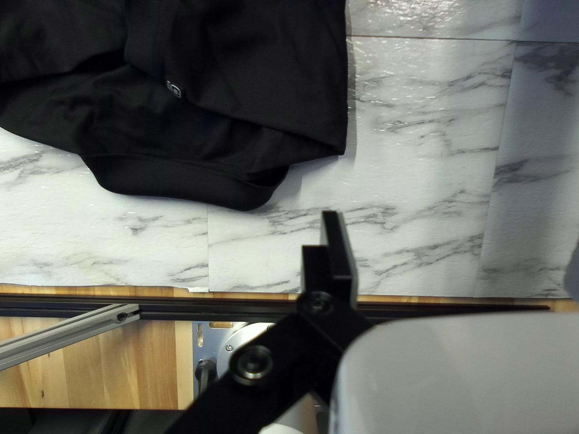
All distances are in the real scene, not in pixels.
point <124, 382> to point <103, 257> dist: 6.6 inches.
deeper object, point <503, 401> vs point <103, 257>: Point <103, 257>.
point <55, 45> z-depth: 15.7 inches.
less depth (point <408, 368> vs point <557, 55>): Point <408, 368>.
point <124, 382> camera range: 20.5 inches.
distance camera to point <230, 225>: 18.2 inches.
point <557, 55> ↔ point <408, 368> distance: 18.4 inches.
